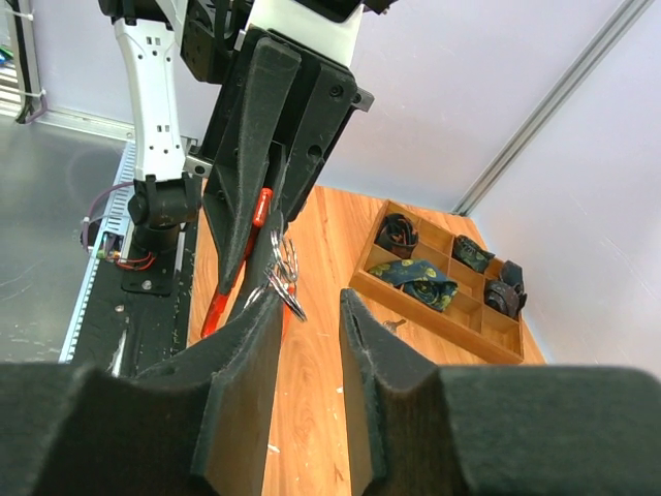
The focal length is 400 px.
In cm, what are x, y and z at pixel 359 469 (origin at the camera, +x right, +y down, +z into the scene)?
(0.6, 4.0, 7.2)

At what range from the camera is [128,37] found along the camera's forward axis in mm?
470

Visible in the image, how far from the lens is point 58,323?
51.6 cm

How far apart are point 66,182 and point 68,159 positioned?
0.061 meters

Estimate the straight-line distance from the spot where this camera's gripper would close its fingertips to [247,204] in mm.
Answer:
69

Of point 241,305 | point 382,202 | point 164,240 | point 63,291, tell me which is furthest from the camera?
point 382,202

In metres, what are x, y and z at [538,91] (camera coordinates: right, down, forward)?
(0.476, -0.347, 0.896)

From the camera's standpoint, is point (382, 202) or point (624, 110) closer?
point (624, 110)

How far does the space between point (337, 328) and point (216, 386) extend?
632mm

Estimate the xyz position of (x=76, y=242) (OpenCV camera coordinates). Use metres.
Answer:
(-0.378, -0.005, 0.602)

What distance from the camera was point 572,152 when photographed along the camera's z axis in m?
0.851

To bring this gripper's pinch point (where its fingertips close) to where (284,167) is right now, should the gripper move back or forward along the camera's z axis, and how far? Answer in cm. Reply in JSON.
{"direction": "forward", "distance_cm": 5.7}

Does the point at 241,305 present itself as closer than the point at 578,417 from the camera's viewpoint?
No

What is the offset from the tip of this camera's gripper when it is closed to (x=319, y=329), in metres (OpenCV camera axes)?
(-0.006, 0.119, 0.518)

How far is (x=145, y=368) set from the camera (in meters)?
0.522

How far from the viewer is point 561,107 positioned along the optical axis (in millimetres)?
893

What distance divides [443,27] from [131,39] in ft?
1.865

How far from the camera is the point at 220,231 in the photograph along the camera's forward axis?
22.4 centimetres

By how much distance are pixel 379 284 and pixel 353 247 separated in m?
0.129

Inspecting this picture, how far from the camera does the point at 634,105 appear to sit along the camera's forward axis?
74.8 centimetres

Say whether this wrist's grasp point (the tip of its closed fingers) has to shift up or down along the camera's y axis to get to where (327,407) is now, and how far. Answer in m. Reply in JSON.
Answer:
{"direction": "down", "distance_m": 0.215}

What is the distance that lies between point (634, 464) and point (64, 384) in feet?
0.145

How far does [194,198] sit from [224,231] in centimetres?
37.2

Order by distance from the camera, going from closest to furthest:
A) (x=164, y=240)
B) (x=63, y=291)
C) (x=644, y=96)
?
1. (x=63, y=291)
2. (x=164, y=240)
3. (x=644, y=96)

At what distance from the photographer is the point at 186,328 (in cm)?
58.2

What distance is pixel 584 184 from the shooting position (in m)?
0.819
